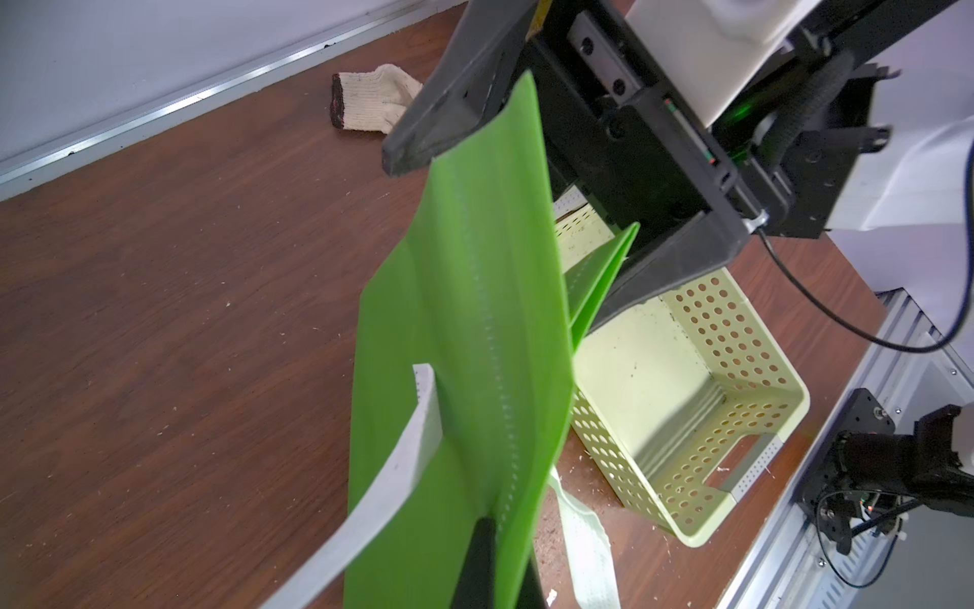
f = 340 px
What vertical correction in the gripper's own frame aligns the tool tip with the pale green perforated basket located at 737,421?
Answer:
down: 16.7 centimeters
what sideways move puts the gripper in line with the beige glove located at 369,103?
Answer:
left: 13.0 centimeters
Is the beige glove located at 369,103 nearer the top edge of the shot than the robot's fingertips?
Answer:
yes
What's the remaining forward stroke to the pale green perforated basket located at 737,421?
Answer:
22.8 centimeters
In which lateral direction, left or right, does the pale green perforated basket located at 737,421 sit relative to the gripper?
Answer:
right
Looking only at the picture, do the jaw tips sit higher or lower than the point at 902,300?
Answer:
lower
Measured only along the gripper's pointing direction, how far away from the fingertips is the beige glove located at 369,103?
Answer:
37.9 centimeters
